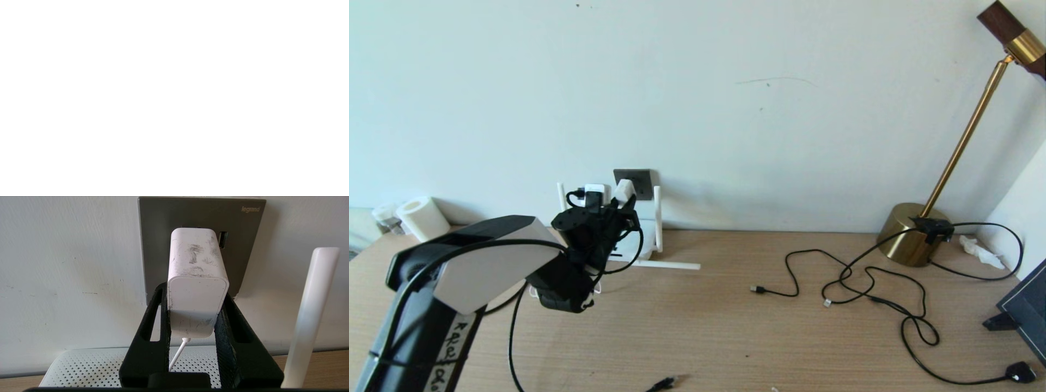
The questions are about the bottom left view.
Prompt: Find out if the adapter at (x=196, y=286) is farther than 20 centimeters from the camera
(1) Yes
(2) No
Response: (2) No

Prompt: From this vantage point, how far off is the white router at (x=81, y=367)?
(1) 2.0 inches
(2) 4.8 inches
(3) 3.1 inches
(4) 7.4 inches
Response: (4) 7.4 inches

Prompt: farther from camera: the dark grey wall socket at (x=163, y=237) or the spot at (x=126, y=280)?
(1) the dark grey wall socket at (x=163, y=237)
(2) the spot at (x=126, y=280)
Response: (2) the spot at (x=126, y=280)

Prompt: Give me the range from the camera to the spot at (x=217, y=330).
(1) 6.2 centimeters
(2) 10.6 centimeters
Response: (2) 10.6 centimeters

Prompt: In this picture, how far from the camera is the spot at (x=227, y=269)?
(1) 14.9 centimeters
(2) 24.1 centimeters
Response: (1) 14.9 centimeters

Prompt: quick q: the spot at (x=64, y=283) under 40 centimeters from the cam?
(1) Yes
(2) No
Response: (1) Yes

